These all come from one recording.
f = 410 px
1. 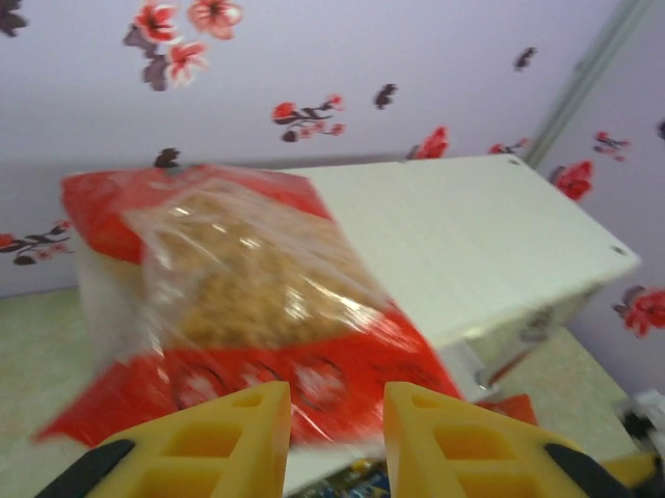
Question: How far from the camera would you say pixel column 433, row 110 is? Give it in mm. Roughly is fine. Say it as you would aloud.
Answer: six hundred eighty-seven millimetres

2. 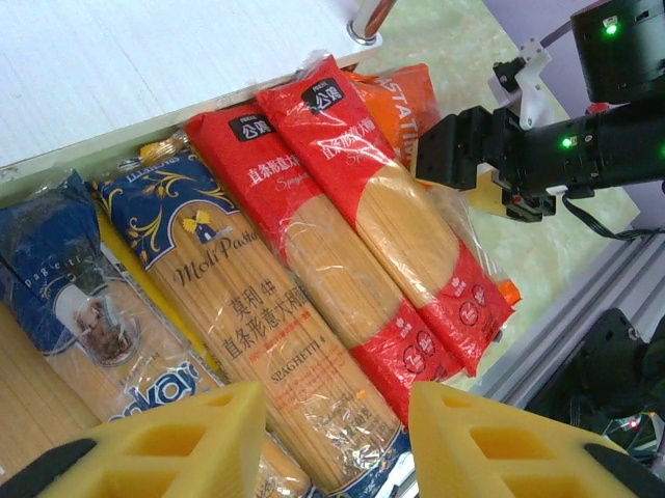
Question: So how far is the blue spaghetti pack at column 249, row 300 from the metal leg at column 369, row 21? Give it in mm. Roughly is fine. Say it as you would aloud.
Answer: two hundred seventy-eight millimetres

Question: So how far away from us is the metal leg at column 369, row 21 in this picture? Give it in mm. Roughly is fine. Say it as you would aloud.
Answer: three hundred seventy-two millimetres

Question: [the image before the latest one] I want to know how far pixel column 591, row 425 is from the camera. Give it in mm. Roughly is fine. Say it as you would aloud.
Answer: six hundred eighty-four millimetres

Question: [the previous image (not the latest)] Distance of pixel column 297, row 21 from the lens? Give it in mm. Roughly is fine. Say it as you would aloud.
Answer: four hundred ninety-one millimetres

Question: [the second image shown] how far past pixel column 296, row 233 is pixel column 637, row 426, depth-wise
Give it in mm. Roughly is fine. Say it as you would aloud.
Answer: one hundred thirty-one millimetres

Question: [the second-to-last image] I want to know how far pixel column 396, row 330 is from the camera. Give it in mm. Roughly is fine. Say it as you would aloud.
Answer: two hundred three millimetres

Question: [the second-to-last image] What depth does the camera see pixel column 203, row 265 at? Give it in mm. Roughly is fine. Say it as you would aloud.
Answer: one hundred eighty-three millimetres

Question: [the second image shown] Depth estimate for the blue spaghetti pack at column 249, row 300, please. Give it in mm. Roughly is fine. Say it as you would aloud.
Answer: two hundred seventy-two millimetres

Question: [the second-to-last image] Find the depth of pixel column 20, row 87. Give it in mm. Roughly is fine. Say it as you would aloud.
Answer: four hundred nineteen millimetres

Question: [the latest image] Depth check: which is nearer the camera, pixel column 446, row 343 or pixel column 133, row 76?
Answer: pixel column 133, row 76

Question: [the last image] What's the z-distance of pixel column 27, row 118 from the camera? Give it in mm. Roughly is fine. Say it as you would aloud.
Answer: two hundred forty-nine millimetres

